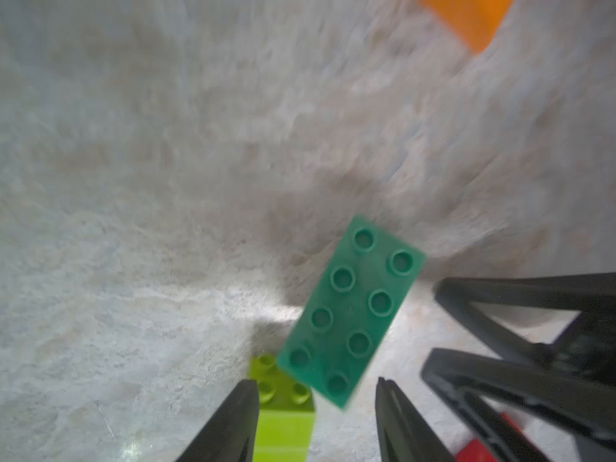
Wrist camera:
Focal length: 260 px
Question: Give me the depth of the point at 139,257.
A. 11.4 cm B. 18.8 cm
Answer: A

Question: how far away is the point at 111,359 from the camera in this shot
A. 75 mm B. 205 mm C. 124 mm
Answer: C

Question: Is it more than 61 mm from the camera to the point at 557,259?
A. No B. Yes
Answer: B

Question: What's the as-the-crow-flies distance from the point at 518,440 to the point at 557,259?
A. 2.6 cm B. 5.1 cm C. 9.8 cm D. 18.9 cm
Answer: C

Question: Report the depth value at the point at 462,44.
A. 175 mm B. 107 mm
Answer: B

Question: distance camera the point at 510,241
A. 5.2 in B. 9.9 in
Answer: A

